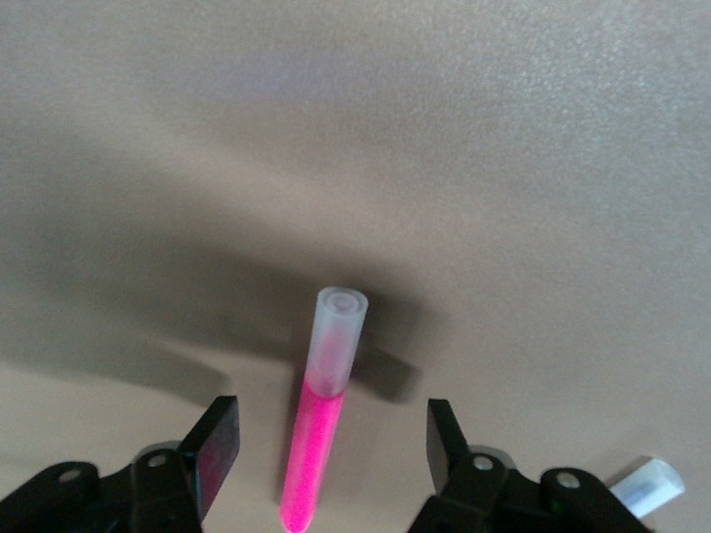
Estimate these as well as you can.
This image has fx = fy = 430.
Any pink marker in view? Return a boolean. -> True
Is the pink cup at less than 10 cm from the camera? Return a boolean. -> Not in frame
